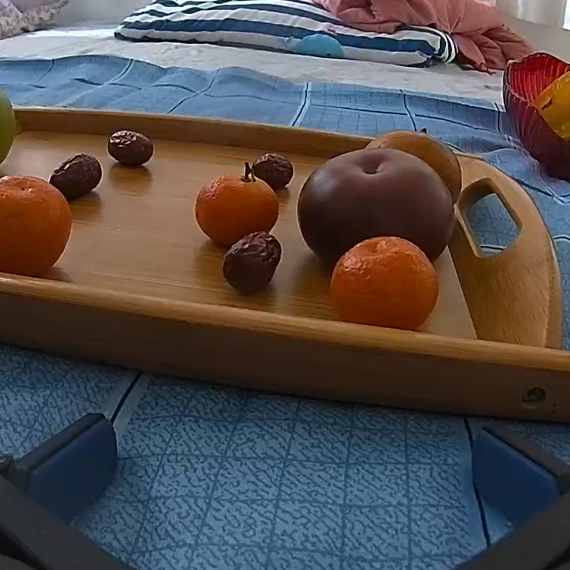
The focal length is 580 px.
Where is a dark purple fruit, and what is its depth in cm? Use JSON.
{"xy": [365, 193], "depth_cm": 22.3}
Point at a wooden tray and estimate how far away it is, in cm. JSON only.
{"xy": [91, 305], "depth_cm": 17.0}
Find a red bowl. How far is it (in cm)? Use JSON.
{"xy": [562, 159], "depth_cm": 45.6}
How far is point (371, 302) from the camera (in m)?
0.189
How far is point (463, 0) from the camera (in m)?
1.223
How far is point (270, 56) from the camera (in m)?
1.000
